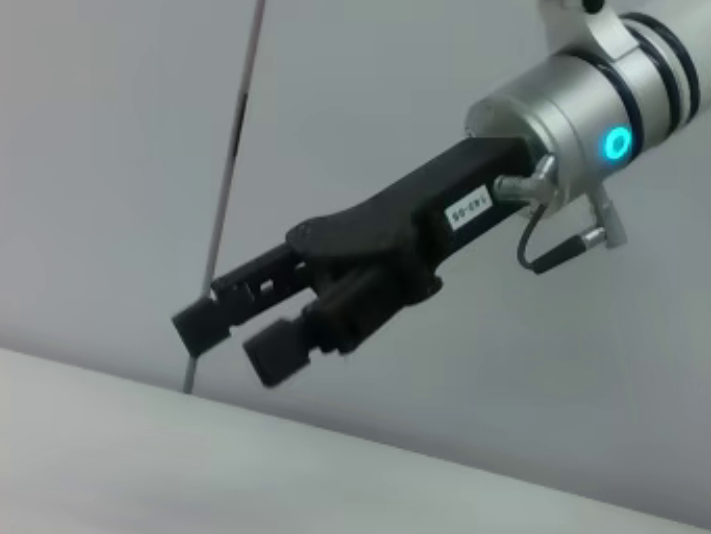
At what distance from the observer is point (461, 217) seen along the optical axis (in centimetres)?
51.3

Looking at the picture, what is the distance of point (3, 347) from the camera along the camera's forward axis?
0.843 m

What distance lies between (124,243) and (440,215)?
36.1 cm

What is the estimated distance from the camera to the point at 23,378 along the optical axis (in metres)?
0.790

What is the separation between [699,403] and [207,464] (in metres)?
0.304

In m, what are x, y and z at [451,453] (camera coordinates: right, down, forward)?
(0.061, 0.120, 0.813)

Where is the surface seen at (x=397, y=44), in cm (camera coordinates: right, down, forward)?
(2.5, -13.5, 77.3)

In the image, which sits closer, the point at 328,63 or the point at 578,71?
the point at 578,71

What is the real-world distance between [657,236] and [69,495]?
0.377 metres

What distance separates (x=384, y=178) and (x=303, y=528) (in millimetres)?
237

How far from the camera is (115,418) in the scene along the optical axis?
0.754 metres

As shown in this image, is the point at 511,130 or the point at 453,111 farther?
the point at 453,111

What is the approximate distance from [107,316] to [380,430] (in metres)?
0.193

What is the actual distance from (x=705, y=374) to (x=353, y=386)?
0.217 metres

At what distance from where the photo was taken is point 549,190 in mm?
524

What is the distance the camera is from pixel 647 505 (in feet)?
2.624

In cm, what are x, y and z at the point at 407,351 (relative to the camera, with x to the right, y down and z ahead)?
(3.3, 5.4, 80.6)

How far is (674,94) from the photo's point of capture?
54.8 cm

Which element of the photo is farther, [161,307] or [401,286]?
[161,307]

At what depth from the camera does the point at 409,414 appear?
2.665ft

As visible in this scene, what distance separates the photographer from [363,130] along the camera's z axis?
0.786m
